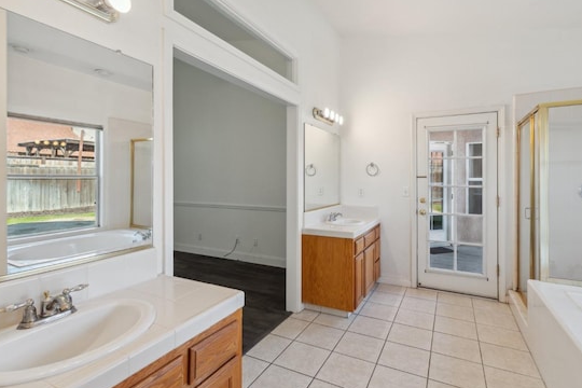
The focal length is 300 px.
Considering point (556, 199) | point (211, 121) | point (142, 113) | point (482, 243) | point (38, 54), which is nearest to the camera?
point (38, 54)

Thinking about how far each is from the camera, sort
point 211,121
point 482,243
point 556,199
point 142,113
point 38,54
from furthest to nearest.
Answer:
point 211,121
point 482,243
point 556,199
point 142,113
point 38,54

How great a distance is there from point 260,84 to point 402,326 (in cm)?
239

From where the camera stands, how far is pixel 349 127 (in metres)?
3.80

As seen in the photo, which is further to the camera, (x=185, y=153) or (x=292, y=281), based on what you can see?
(x=185, y=153)

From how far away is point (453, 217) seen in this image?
11.0 feet

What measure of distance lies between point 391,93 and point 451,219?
1.64 metres

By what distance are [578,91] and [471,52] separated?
3.47 ft

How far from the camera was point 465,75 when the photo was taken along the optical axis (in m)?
3.21

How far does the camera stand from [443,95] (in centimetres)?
332

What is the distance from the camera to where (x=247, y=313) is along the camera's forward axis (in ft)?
9.67

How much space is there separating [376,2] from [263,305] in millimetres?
3232

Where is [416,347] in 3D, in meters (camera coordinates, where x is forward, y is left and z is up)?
(2.33, -0.98, -1.18)

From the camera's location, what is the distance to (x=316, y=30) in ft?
10.5

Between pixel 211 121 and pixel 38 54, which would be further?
pixel 211 121

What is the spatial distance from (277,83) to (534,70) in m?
2.63

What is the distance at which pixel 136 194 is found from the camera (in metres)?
1.54

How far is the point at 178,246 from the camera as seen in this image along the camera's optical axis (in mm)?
5189

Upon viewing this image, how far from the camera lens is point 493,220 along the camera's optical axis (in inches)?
124

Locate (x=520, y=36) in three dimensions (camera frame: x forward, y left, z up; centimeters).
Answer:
(293, -236, 163)

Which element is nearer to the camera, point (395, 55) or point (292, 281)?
point (292, 281)

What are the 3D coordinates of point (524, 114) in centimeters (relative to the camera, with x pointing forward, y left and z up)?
(293, -239, 81)

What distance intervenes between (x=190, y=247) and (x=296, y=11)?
3.86 m
